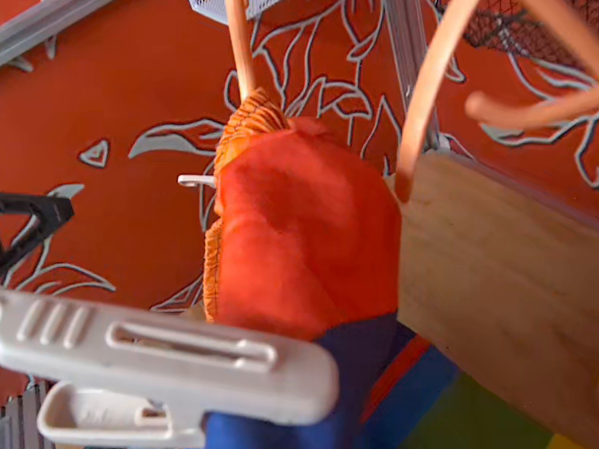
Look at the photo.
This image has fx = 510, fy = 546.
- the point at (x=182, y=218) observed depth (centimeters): 77
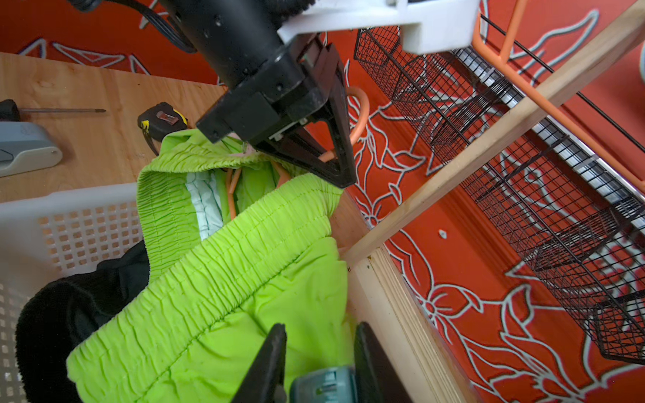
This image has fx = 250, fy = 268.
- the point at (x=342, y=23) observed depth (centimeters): 11
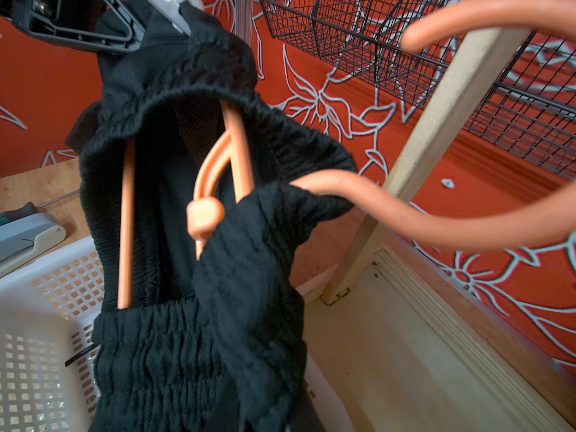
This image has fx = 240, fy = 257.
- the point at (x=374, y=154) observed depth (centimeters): 55
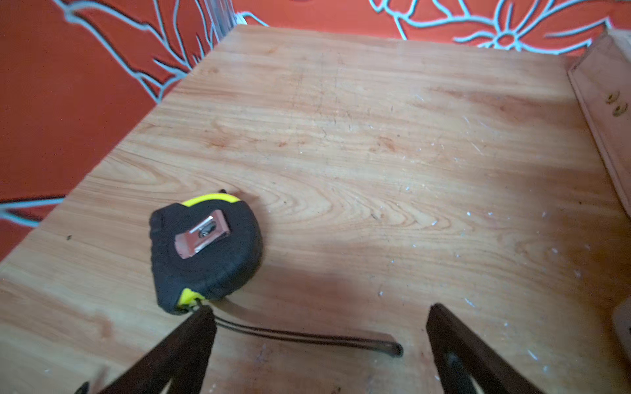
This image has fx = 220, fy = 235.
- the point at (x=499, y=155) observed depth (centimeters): 23
